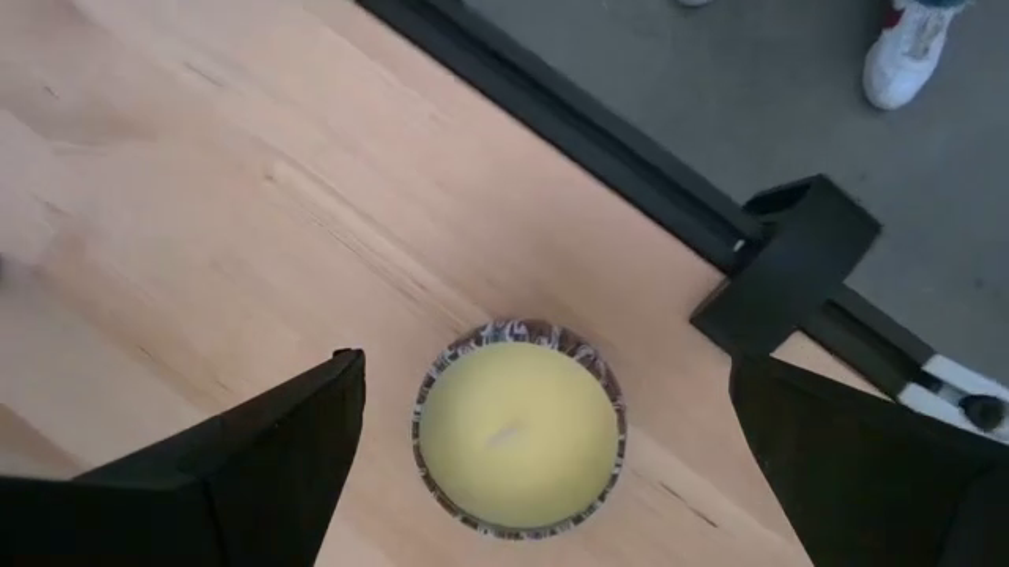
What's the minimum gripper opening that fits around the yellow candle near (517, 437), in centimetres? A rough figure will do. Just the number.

6

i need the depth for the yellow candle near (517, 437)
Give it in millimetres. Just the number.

148

